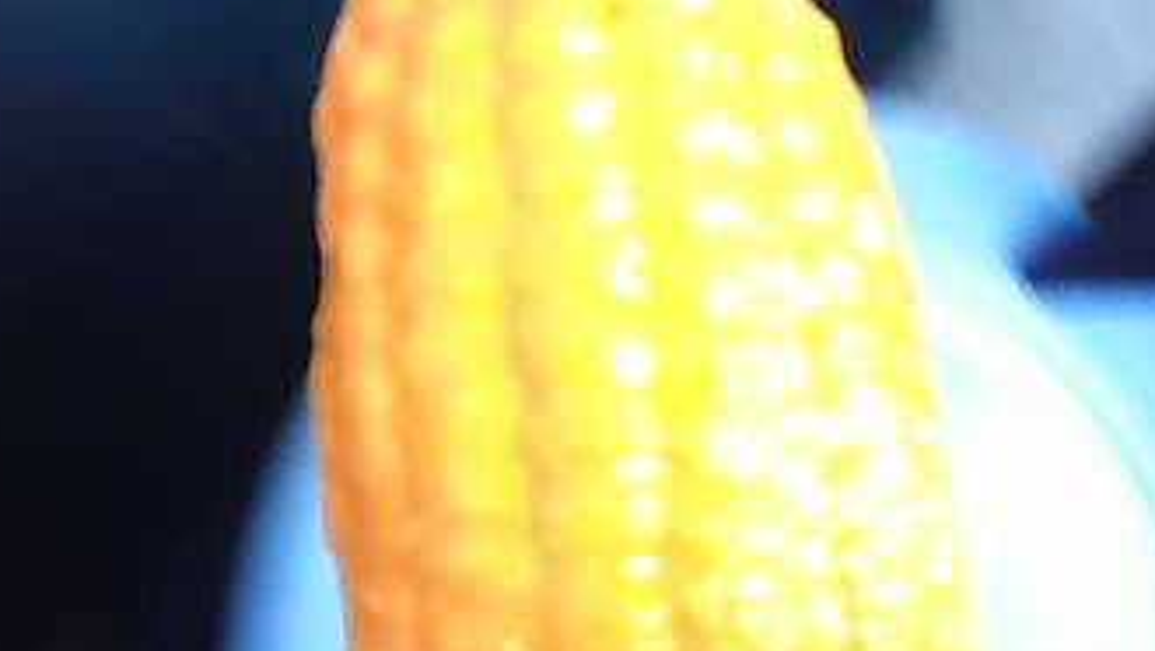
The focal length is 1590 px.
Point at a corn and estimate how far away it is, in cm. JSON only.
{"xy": [666, 645], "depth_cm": 8.7}
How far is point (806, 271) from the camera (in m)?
0.095
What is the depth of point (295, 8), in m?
0.319
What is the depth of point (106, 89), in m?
0.299
